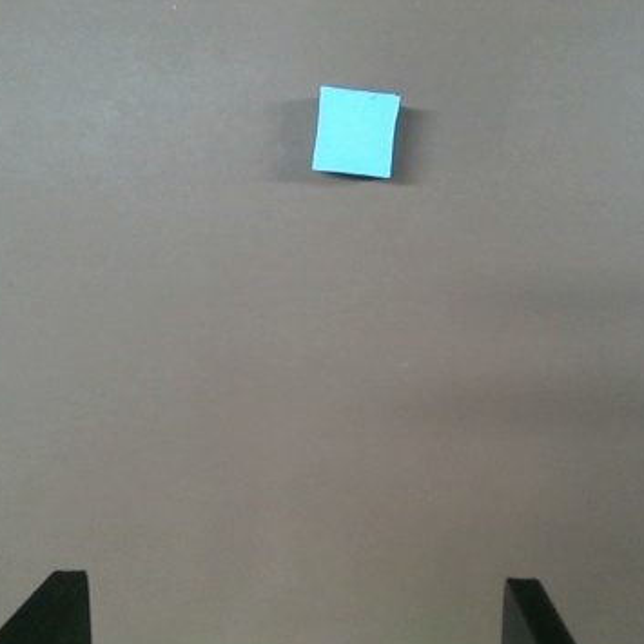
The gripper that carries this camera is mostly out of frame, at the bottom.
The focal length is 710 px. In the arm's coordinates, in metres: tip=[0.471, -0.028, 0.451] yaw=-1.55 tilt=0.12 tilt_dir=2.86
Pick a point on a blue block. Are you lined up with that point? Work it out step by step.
Blue block: pixel (358, 118)
Where the gripper would land: (347, 319)
Gap right in the picture ≈ 0.013 m
Gap up in the picture ≈ 0.159 m
Picture right, in the arm's axes = (cos(yaw), sin(yaw)) = (cos(-1.55), sin(-1.55)) = (0.021, -1.000)
Picture up, in the arm's axes = (-sin(yaw), cos(yaw)) = (1.000, 0.021)
Move = gap right × picture right + gap up × picture up = 0.013 × (0.021, -1.000) + 0.159 × (1.000, 0.021) = (0.159, -0.010) m
New position = tip + move = (0.471, -0.028) + (0.159, -0.010) = (0.630, -0.038) m
Length of the move = √(0.159² + (-0.010)²) = 0.159 m
Lined up (within 0.02 m)? 0.159 ≥ 0.02, so no
